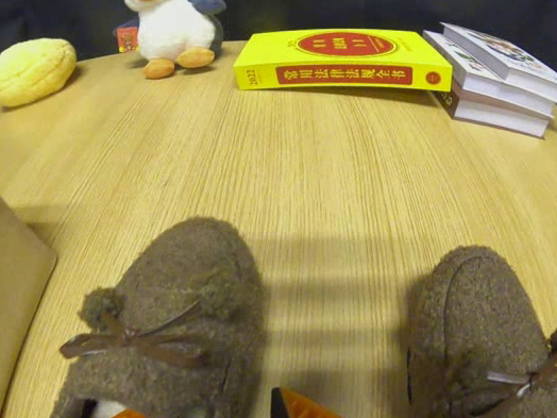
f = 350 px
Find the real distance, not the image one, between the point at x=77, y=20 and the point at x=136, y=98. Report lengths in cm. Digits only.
50.5

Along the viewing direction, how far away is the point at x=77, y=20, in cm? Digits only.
62.9

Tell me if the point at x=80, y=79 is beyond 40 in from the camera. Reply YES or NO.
NO

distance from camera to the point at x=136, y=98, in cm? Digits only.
42.9

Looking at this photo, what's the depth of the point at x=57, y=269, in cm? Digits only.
22.6

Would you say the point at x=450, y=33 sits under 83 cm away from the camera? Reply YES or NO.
YES

